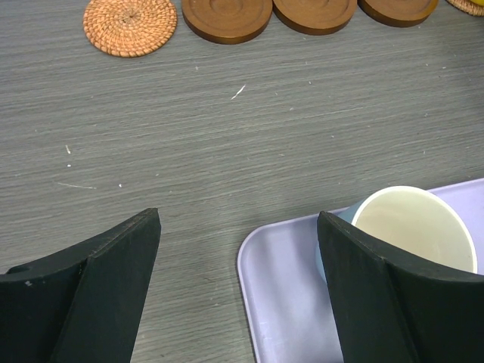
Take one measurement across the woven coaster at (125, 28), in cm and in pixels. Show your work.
True size ≈ 10.2 cm
Edge pixels: (84, 28), (174, 28)
Size in pixels = 174 - 84 = 90 px
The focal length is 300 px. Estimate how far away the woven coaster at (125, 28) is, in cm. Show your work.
Distance = focal length × true size / size in pixels = 300 × 10.2 / 90 = 34.0 cm
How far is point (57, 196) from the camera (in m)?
0.279
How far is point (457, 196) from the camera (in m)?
0.305
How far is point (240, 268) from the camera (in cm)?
26.1
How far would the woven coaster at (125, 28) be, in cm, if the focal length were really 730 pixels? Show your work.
Distance = focal length × true size / size in pixels = 730 × 10.2 / 90 = 82.7 cm
